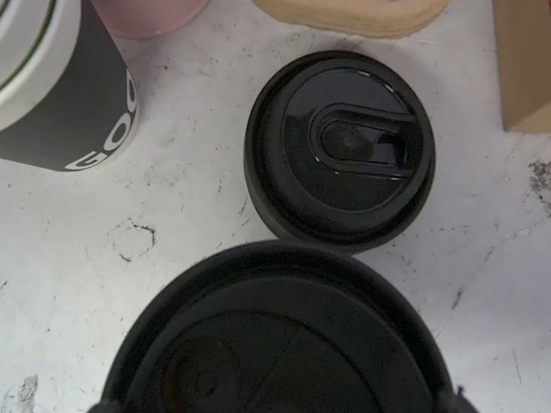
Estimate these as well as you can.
(1) Distance from the spot at [269, 89] to the black lid @ [277, 401]?
Solution: ~0.133 m
(2) At what distance from the camera does the spot at [405, 378] appear?
Solution: ~0.099 m
(3) camera to the black lid @ [277, 401] longer than camera to the spot at [499, 199]?
Solution: No
(4) The spot at [269, 89] closer than the spot at [125, 152]?
Solution: Yes
(5) So how far away from us is the spot at [474, 273] in this picture?
Solution: ~0.223 m
(6) What depth would a depth sensor at the camera report for the spot at [448, 191]?
Solution: ~0.228 m
(7) depth of the spot at [458, 338]
Solution: ~0.219 m
